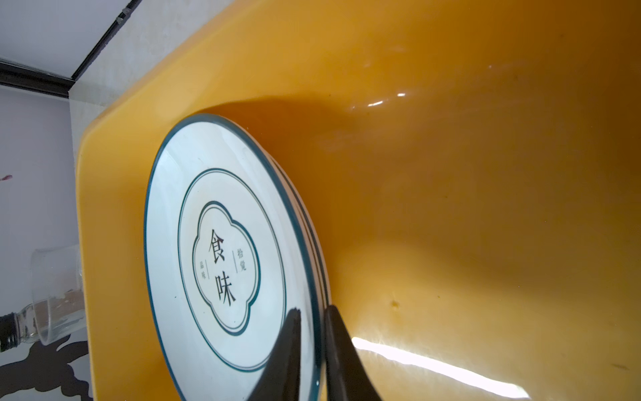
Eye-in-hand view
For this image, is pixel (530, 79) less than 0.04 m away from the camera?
No.
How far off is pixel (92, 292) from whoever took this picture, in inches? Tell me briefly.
From the lens, pixel (92, 292) is about 7.5 in away.
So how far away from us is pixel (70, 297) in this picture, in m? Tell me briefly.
The distance between the lens and pixel (70, 297) is 0.214 m.
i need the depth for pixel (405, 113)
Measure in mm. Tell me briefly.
The camera is separated from pixel (405, 113) by 110 mm.
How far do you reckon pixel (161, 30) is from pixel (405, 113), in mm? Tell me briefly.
The straight-line distance between pixel (161, 30) and pixel (405, 113) is 276 mm.
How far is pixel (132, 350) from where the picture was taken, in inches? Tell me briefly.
The distance between the lens and pixel (132, 350) is 8.1 in.
